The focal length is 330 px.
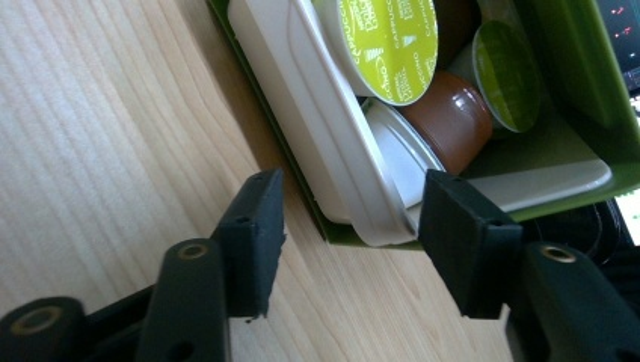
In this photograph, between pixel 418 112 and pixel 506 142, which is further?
pixel 506 142

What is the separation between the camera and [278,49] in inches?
4.34

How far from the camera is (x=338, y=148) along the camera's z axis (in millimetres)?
112

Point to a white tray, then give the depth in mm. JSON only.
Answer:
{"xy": [317, 113], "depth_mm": 111}

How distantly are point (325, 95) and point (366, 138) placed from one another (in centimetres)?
1.9

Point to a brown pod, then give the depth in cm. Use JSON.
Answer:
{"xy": [452, 122], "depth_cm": 12.8}

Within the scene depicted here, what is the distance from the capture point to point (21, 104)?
0.289 ft

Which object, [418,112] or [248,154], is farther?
[248,154]

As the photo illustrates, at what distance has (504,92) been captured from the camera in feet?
0.48

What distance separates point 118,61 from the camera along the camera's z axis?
0.11 meters

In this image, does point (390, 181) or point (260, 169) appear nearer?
point (390, 181)

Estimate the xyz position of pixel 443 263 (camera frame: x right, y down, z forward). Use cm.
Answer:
(3.2, 2.1, 8.4)

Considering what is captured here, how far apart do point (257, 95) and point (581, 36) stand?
0.13 meters

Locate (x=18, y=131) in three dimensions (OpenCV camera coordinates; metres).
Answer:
(-0.079, -0.013, 0.086)

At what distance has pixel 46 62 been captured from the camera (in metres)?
0.10

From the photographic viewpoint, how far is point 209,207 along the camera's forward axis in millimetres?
124

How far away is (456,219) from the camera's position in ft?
0.25

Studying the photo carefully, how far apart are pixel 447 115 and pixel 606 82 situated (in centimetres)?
4.8

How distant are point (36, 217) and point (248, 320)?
73mm
